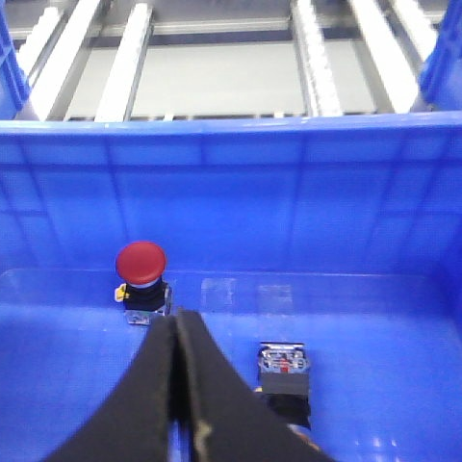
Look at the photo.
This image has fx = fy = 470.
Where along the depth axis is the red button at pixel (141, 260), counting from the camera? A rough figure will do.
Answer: Close to 34 cm.
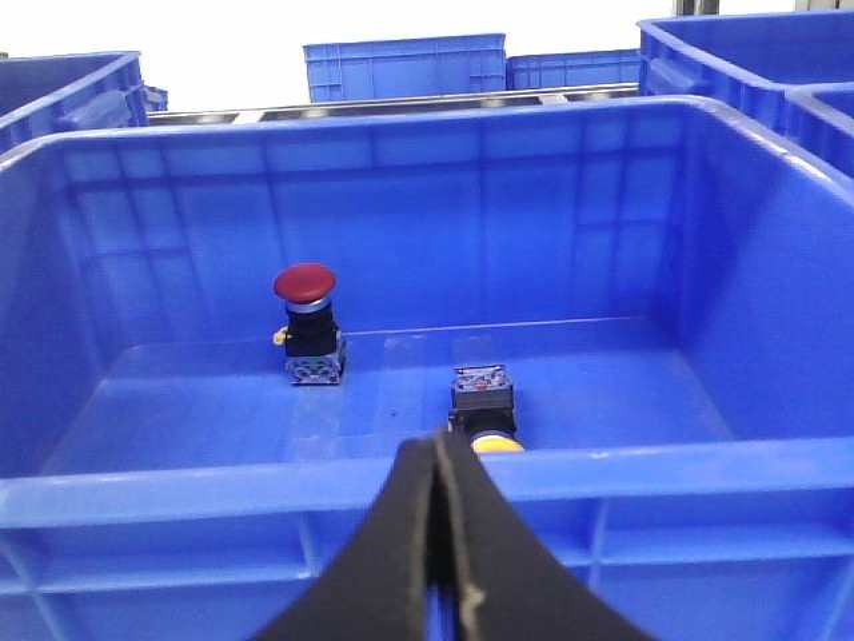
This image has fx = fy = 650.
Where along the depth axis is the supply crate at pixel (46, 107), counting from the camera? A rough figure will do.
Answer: Close to 47 cm.
